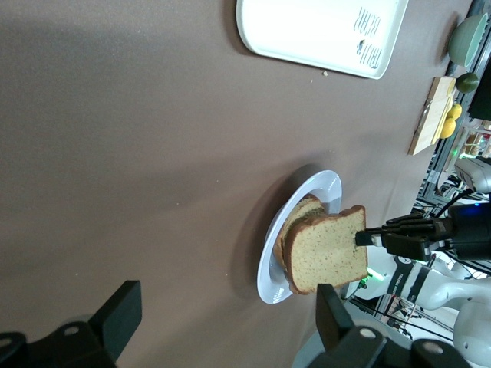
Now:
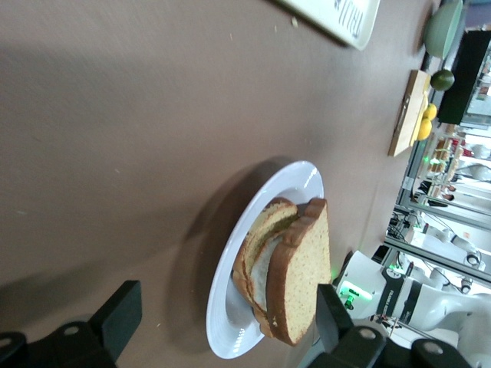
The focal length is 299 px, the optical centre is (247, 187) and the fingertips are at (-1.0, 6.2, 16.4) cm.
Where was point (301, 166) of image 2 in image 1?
[325, 174]
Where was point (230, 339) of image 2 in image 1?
[271, 291]
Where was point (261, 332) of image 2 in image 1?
[290, 290]
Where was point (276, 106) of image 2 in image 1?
[309, 131]
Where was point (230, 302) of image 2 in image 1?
[272, 266]
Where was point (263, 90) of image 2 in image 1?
[300, 122]
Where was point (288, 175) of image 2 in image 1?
[316, 181]
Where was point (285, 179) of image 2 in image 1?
[314, 184]
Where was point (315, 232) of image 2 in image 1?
[340, 225]
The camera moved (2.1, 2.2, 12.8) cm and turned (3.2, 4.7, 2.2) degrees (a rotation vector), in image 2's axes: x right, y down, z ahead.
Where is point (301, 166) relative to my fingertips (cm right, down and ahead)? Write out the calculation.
Same point in image 1: (325, 174)
Lens distortion: small
With the camera's turn undone = (325, 174) rotated by (-3.2, -4.7, -2.2) degrees = (299, 188)
Disparity in y = 188 - 166 = 22 px
Pixels from centre = 188 - 187 = 1 px
Depth = (focal length · move down - pixels from centre · move ahead) / disparity = (299 · 2.2 - 1 · 12.8) / 22 = (657.8 - 12.8) / 22 = 645 / 22 = 29.3 cm
Right of the camera = (x - centre x) · depth / focal length = (301 - 247) · 29.3 / 299 = 5.3 cm
Down from the camera = (y - centre y) · depth / focal length = (166 - 187) · 29.3 / 299 = -2.1 cm
From the fingertips = (right, down, depth) - fingertips = (5.3, -2.1, 29.3) - (-1.0, 6.2, 16.4) = (6.3, -8.3, 12.9) cm
Between the fingers? no
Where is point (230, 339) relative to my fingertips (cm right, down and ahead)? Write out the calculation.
Same point in image 1: (271, 291)
Lens distortion: small
With the camera's turn undone = (271, 291) rotated by (-3.2, -4.7, -2.2) degrees = (251, 309)
Disparity in y = 309 - 339 = -30 px
Pixels from centre = 309 - 187 = 122 px
Depth = (focal length · move down - pixels from centre · move ahead) / disparity = (299 · 2.2 - 122 · 12.8) / (-30) = (657.8 - 1561.6) / (-30) = -903.8 / (-30) = 30.1 cm
Right of the camera ≈ -1.8 cm
Down from the camera ≈ 15.5 cm
From the fingertips = (right, down, depth) - fingertips = (-1.8, 15.5, 30.1) - (-1.0, 6.2, 16.4) = (-0.8, 9.3, 13.7) cm
Between the fingers? no
